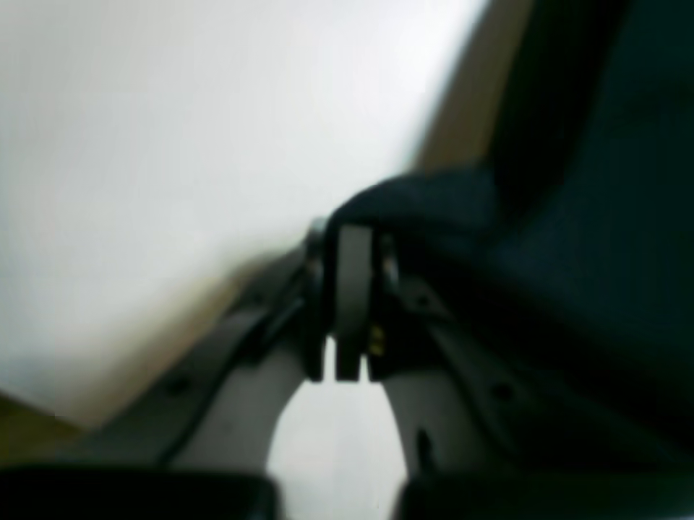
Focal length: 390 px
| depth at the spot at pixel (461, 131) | 14.5 cm |
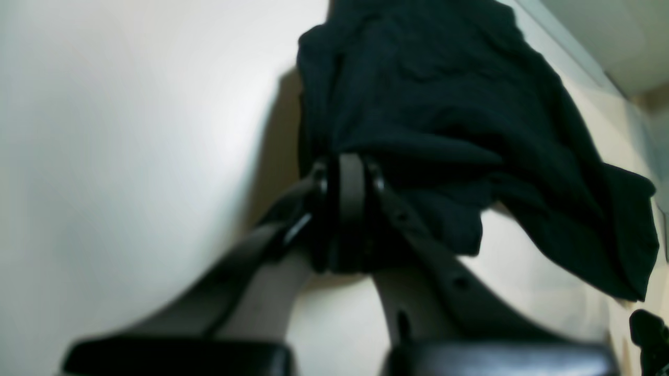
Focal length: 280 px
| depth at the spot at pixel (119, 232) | 16.2 cm |
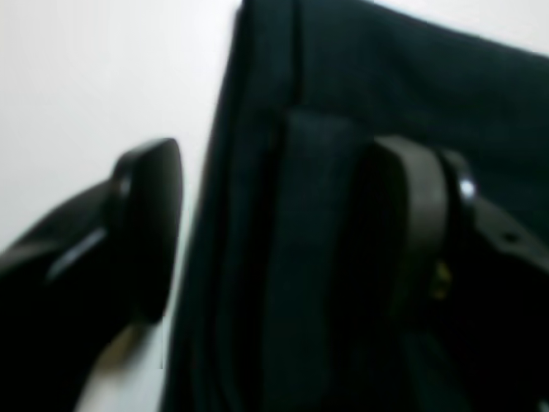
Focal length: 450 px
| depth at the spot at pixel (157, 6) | 13.3 cm |
